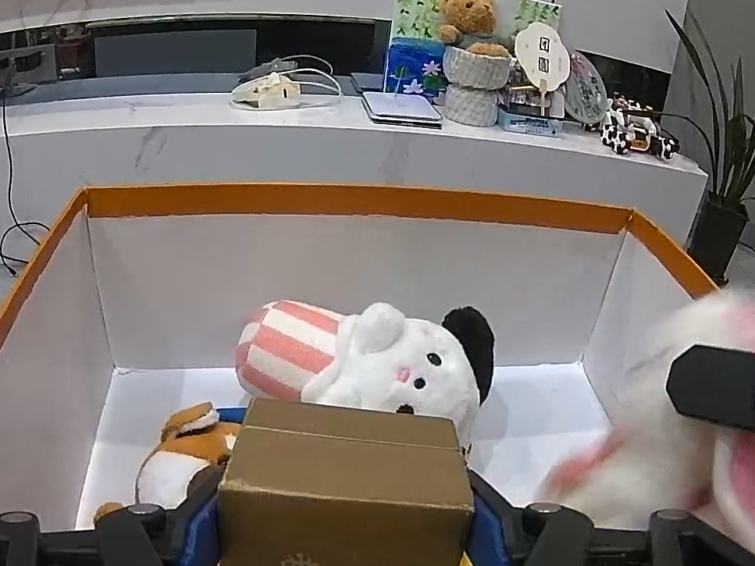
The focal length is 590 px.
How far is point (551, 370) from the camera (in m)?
0.350
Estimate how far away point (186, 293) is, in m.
0.292
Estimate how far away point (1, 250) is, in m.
1.112
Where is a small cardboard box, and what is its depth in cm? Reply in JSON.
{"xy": [343, 510], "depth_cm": 11.6}
